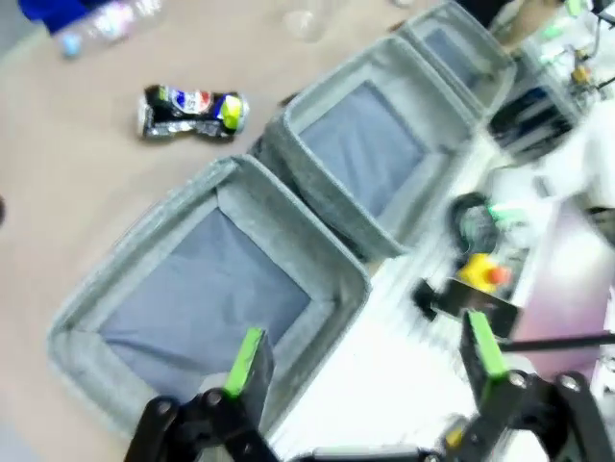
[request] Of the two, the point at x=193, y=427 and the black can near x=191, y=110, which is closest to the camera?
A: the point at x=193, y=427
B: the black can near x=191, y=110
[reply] A
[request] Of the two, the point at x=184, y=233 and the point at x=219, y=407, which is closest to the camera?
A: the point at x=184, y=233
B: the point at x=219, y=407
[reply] B
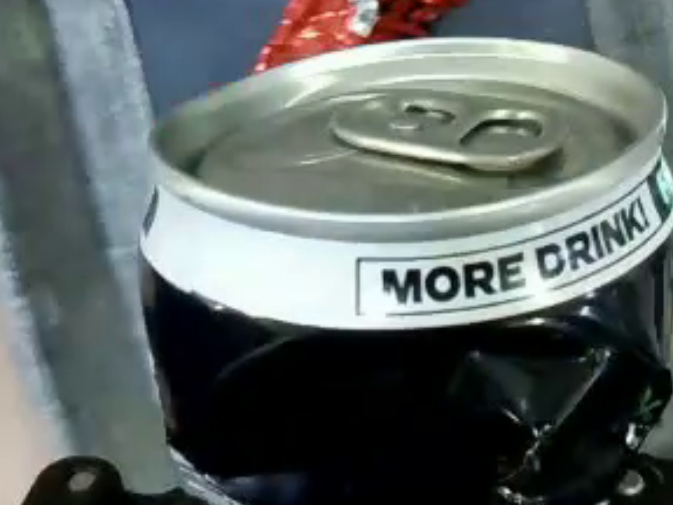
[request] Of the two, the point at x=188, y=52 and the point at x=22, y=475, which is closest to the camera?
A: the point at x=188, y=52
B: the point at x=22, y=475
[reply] A
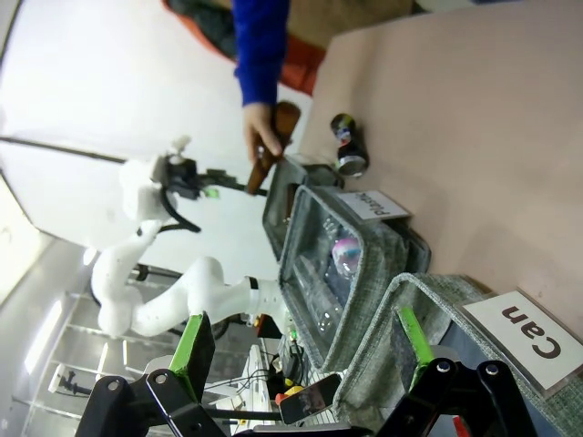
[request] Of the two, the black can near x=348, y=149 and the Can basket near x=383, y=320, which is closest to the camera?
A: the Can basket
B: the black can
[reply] A
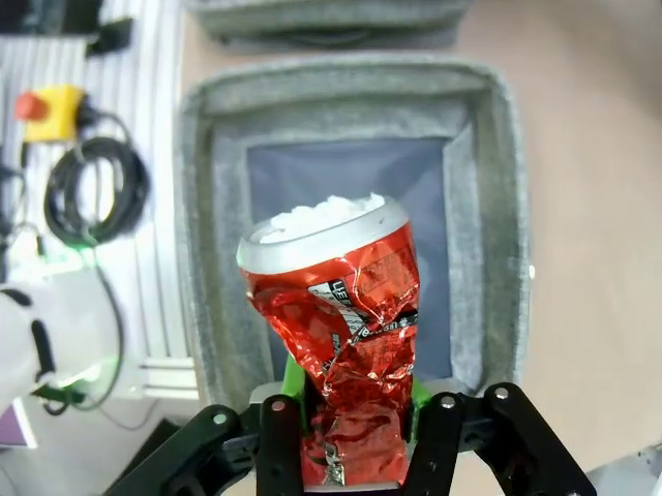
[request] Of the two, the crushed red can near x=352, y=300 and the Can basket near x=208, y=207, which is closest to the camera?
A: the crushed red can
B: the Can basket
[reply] A
